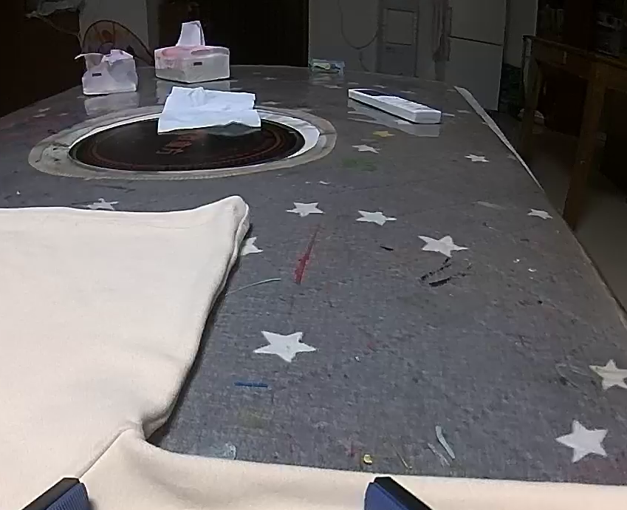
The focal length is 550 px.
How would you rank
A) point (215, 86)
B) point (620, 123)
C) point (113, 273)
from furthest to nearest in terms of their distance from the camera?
point (620, 123) > point (215, 86) > point (113, 273)

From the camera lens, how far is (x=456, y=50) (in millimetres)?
4180

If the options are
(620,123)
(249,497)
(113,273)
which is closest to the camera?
(249,497)

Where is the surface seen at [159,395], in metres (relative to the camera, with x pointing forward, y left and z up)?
(0.184, 0.054, -0.049)

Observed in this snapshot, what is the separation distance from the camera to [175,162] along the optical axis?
1.541 ft

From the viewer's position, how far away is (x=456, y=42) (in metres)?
4.15

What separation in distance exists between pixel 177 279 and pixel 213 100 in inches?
18.53

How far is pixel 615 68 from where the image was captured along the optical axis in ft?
5.89

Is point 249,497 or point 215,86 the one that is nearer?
point 249,497

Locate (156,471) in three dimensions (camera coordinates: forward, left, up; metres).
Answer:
(0.148, 0.046, -0.063)

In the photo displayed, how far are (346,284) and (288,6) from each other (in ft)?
15.81

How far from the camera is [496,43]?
4.13 meters

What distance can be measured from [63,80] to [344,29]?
2.38 m

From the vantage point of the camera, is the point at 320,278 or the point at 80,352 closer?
the point at 80,352

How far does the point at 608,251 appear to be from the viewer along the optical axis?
6.981 feet

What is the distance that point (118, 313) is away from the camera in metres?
0.23

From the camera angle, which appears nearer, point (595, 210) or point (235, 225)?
point (235, 225)

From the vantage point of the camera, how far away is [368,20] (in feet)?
14.86

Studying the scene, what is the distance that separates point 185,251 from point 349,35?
187.26 inches

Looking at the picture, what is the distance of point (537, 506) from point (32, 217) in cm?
32.9

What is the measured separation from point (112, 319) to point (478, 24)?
454.7 centimetres

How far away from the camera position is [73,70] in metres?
3.80

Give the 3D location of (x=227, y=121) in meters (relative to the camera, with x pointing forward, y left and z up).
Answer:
(0.610, 0.093, 0.154)
